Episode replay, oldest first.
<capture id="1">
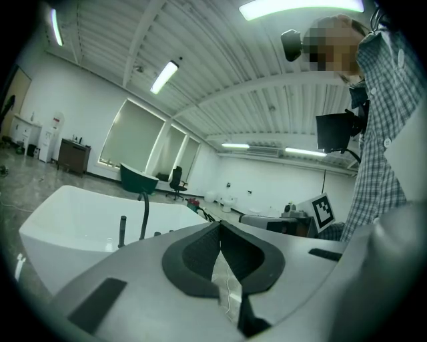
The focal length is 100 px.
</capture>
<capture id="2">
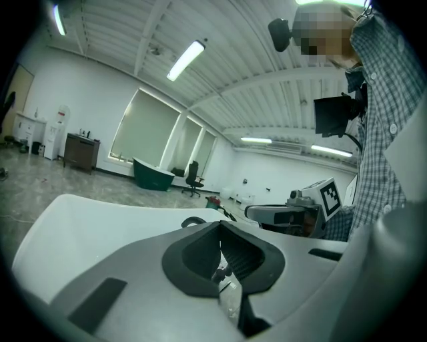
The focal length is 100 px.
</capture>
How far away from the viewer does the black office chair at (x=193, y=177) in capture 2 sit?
It's roughly 12.1 feet from the lens.
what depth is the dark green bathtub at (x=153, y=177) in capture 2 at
Close to 8.1 feet.
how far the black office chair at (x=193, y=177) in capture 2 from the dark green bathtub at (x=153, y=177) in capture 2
I'd say 4.9 feet.
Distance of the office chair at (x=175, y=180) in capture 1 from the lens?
Estimated at 12.3 feet.
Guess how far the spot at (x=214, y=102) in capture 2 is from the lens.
9.2 feet or so.
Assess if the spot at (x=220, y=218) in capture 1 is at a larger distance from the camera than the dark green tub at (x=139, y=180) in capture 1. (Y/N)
Y.
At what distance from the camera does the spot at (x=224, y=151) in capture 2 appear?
I'd estimate 16.7 feet.
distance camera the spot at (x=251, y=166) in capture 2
Around 15.8 feet.
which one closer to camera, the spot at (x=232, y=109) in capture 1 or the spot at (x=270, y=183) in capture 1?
The spot at (x=232, y=109) in capture 1 is nearer.
